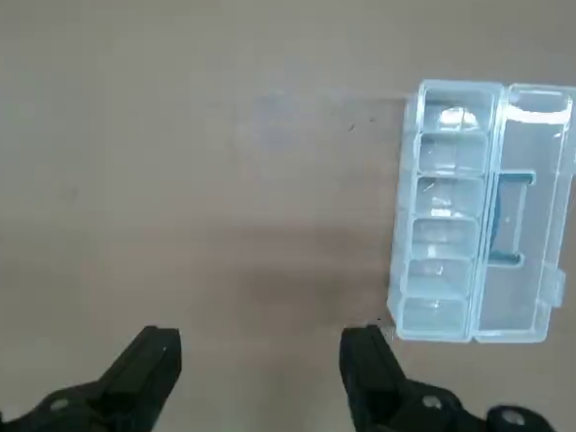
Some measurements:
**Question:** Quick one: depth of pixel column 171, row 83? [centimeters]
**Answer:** 58.6 centimeters.

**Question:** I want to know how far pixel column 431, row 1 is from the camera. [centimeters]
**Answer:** 55.7 centimeters.

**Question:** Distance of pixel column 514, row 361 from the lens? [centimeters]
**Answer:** 64.1 centimeters.

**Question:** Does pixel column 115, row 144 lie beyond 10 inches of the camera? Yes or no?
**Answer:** Yes.

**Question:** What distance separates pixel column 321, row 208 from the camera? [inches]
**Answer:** 24.0 inches.

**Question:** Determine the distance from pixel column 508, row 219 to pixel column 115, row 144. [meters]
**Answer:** 0.609 meters.

